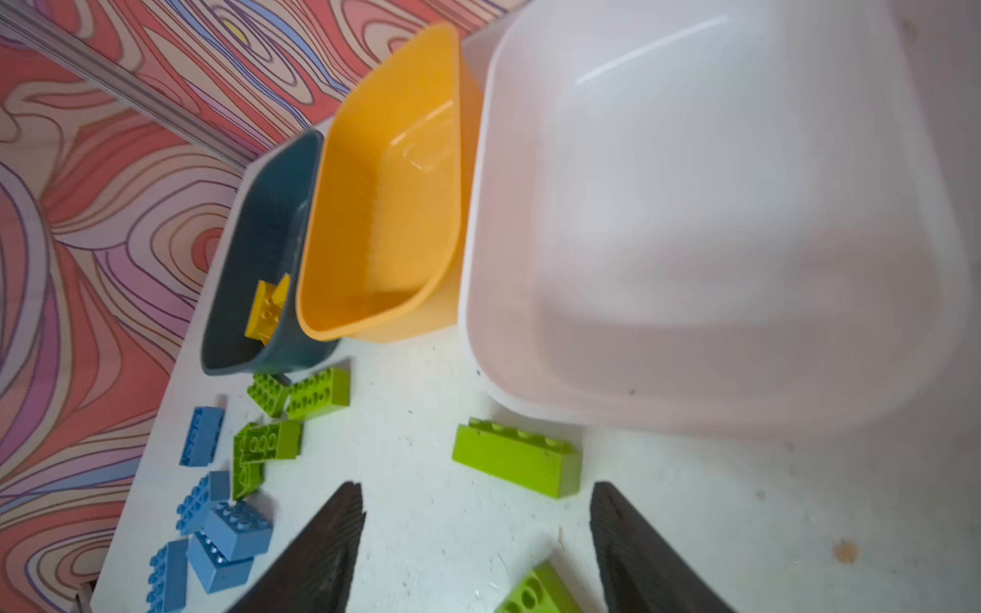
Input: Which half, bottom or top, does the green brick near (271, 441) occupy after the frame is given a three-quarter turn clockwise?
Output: bottom
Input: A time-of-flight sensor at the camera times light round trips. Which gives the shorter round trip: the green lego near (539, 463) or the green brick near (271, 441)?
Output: the green lego
